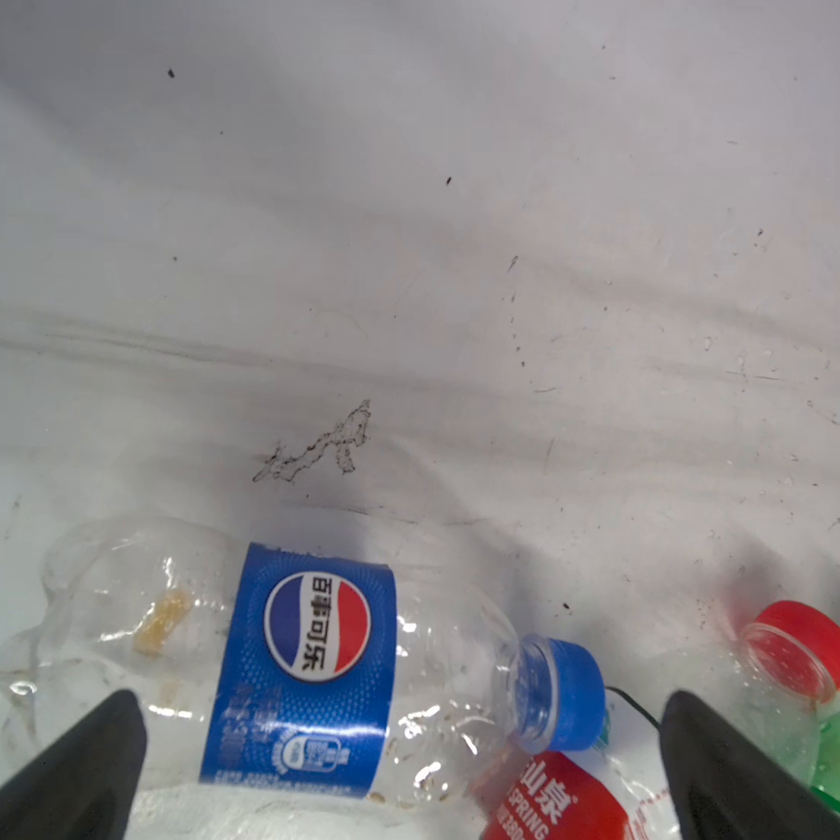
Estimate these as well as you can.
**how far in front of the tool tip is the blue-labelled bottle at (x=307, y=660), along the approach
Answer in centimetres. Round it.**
3

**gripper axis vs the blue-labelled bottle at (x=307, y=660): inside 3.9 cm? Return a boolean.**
true

